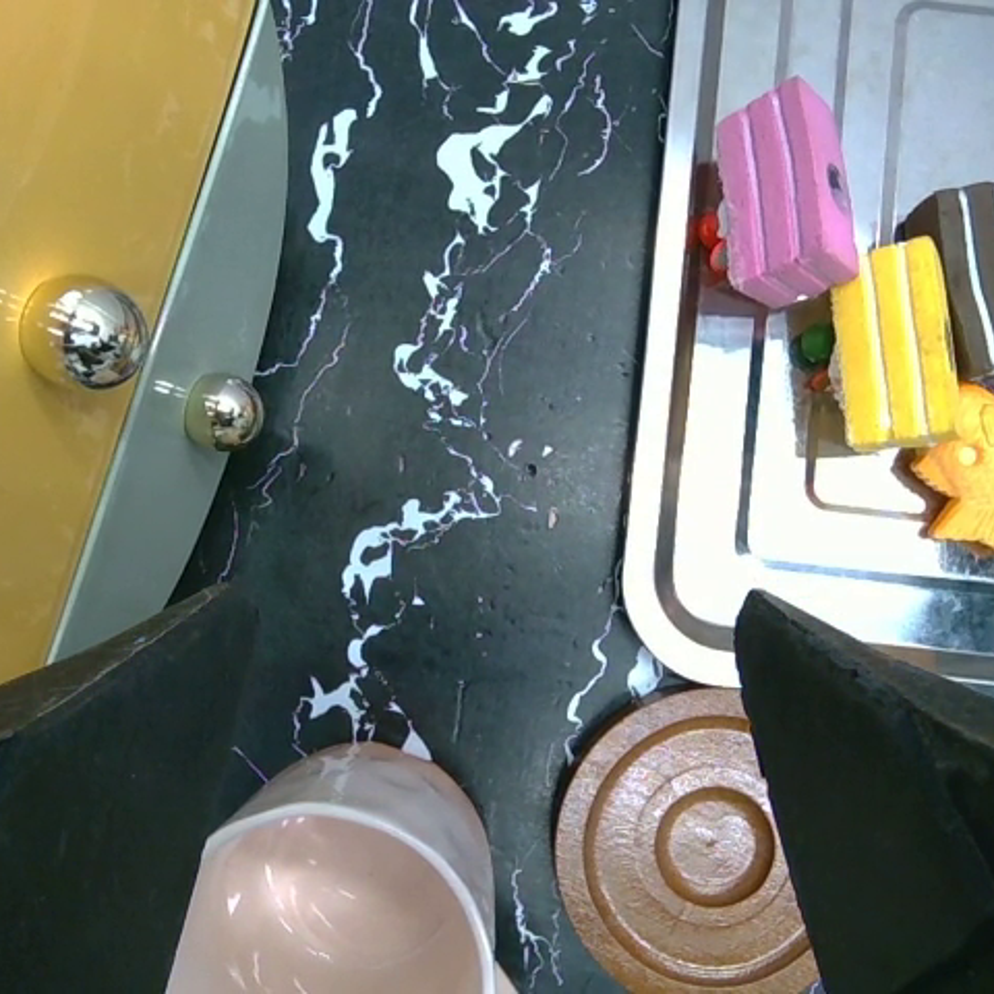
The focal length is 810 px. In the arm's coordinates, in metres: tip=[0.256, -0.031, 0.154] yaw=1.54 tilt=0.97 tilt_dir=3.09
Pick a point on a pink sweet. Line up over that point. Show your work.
Pink sweet: pixel (779, 145)
Going straight down, the gripper lands at: (489, 593)
Error right in the image ≈ 0.095 m
Error up in the image ≈ 0.146 m
Image right, in the arm's axes = (cos(yaw), sin(yaw)) = (cos(1.54), sin(1.54)) = (0.031, 1.000)
Image up, in the arm's axes = (-sin(yaw), cos(yaw)) = (-1.000, 0.031)
Move = error right * image right + error up * image up = 0.095 * (0.031, 1.000) + 0.146 * (-1.000, 0.031) = (-0.143, 0.100) m
New position = tip + move = (0.256, -0.031) + (-0.143, 0.100) = (0.113, 0.069) m
Length of the move = sqrt((-0.143)^2 + 0.100^2) = 0.174 m
Lined up already (within 0.02 m)? 0.174 >= 0.02, so no
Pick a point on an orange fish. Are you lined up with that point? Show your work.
Orange fish: pixel (982, 471)
Going straight down, the gripper lands at: (489, 593)
Error right in the image ≈ 0.169 m
Error up in the image ≈ 0.042 m
Image right, in the arm's axes = (cos(yaw), sin(yaw)) = (cos(1.54), sin(1.54)) = (0.031, 1.000)
Image up, in the arm's axes = (-sin(yaw), cos(yaw)) = (-1.000, 0.031)
Move = error right * image right + error up * image up = 0.169 * (0.031, 1.000) + 0.042 * (-1.000, 0.031) = (-0.037, 0.170) m
New position = tip + move = (0.256, -0.031) + (-0.037, 0.170) = (0.219, 0.139) m
Length of the move = sqrt((-0.037)^2 + 0.170^2) = 0.174 m
Lined up (within 0.02 m)? 0.174 >= 0.02, so no
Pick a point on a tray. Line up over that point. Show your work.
Tray: pixel (951, 94)
Going straight down, the gripper lands at: (489, 593)
Error right in the image ≈ 0.173 m
Error up in the image ≈ 0.186 m
Image right, in the arm's axes = (cos(yaw), sin(yaw)) = (cos(1.54), sin(1.54)) = (0.031, 1.000)
Image up, in the arm's axes = (-sin(yaw), cos(yaw)) = (-1.000, 0.031)
Move = error right * image right + error up * image up = 0.173 * (0.031, 1.000) + 0.186 * (-1.000, 0.031) = (-0.181, 0.179) m
New position = tip + move = (0.256, -0.031) + (-0.181, 0.179) = (0.075, 0.148) m
Length of the move = sqrt((-0.181)^2 + 0.179^2) = 0.255 m
Lined up already (within 0.02 m)? 0.255 >= 0.02, so no
